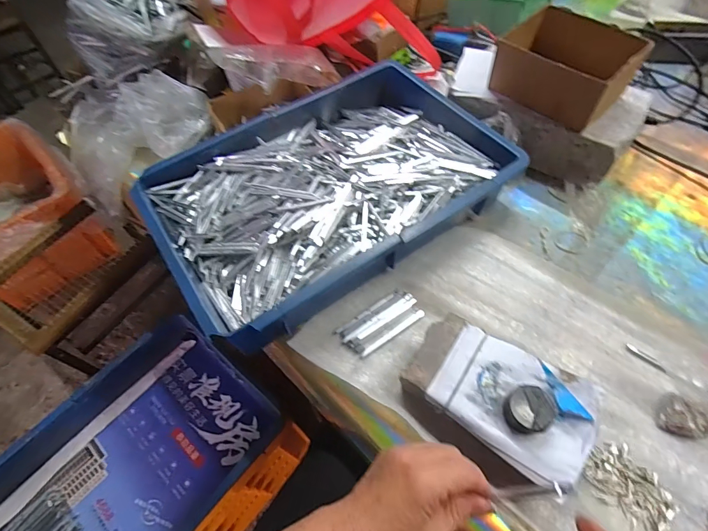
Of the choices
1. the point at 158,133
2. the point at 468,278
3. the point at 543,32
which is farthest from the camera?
the point at 158,133

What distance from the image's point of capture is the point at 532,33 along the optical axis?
1.733ft

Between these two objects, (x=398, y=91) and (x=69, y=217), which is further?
(x=69, y=217)

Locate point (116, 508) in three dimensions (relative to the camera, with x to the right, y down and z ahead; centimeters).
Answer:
(-35.5, 36.3, 57.8)

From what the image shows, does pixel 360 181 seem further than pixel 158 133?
No

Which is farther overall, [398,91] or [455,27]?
[455,27]

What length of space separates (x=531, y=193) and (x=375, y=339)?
31.3cm

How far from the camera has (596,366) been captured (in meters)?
0.404

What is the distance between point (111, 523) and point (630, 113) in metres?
0.913

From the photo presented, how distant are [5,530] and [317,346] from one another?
1.812 feet

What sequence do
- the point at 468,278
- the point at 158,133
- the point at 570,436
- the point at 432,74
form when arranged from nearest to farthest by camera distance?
the point at 570,436 → the point at 468,278 → the point at 158,133 → the point at 432,74

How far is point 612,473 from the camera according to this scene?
1.172 ft

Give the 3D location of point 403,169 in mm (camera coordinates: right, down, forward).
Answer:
(65, -127, 512)

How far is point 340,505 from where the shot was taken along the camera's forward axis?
10.92 inches

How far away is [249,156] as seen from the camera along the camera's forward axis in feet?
1.719

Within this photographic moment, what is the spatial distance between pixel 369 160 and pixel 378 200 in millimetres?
69

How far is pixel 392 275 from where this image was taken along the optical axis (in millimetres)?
475

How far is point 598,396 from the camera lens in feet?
1.135

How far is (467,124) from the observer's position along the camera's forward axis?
1.734 ft

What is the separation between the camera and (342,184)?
490 mm

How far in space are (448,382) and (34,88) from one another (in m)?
1.909

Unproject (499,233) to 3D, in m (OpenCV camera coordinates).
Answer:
(0.194, -0.043, 0.515)

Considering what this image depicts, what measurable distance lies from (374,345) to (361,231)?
13.7 cm
